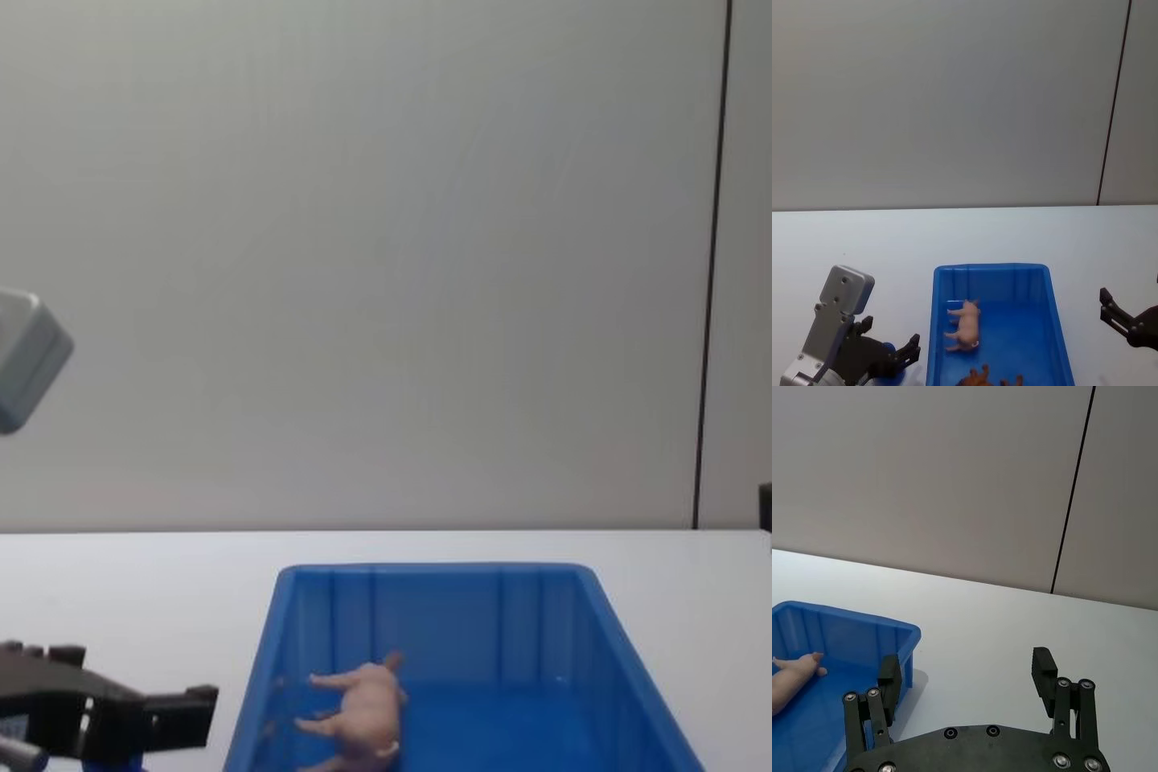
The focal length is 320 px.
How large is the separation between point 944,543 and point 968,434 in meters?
0.19

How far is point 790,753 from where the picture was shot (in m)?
0.28

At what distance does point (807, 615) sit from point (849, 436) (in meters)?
0.33

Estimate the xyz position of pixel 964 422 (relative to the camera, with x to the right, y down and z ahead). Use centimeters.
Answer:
(-0.1, -24.1, 48.6)

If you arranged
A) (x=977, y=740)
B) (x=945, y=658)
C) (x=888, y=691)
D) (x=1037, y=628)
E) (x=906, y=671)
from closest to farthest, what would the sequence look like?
(x=977, y=740) < (x=888, y=691) < (x=906, y=671) < (x=945, y=658) < (x=1037, y=628)

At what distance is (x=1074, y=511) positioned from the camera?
1.652 feet

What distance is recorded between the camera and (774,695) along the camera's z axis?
0.30m

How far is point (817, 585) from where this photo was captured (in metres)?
0.55

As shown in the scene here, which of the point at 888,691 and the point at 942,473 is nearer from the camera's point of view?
the point at 888,691

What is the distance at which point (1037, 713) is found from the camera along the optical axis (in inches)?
13.50

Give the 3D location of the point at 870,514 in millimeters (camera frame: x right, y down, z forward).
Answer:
(-178, -122, 593)

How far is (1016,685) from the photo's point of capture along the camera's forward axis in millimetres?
376

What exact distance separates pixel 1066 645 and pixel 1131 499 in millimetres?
238

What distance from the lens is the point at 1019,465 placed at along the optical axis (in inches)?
19.44

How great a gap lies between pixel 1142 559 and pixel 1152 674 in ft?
0.63

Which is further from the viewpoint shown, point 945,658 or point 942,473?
point 942,473

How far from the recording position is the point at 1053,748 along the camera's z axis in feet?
0.32

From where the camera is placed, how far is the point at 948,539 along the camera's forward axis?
578mm

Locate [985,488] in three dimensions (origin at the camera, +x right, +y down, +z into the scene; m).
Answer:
(0.033, -0.149, 0.522)

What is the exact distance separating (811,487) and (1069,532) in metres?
0.48

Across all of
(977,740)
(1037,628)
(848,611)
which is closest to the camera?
(977,740)

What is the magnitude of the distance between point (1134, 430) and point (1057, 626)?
11.65 inches
